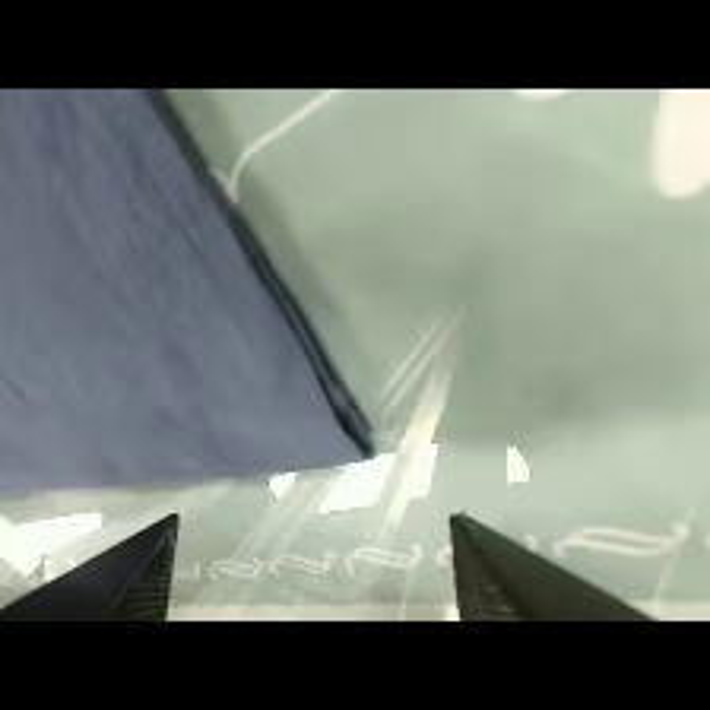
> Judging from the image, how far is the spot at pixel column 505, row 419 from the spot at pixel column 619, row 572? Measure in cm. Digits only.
5.5
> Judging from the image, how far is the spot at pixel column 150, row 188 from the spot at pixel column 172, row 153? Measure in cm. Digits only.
1.5
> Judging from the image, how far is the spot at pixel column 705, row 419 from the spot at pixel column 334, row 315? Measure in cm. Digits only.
9.0
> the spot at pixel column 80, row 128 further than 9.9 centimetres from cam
yes
